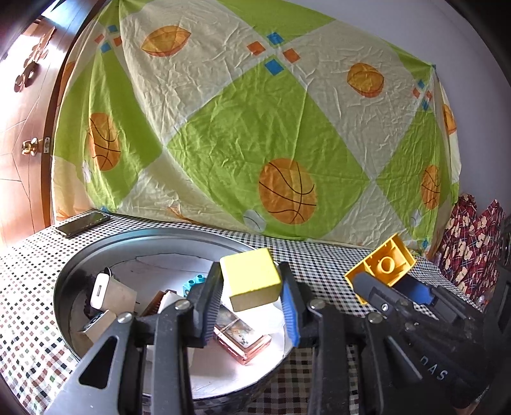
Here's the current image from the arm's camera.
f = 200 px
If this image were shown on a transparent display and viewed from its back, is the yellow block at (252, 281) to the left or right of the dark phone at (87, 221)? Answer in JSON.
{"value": "left"}
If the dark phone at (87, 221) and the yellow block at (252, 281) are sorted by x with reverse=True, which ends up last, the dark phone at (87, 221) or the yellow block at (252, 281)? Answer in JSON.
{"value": "the dark phone"}
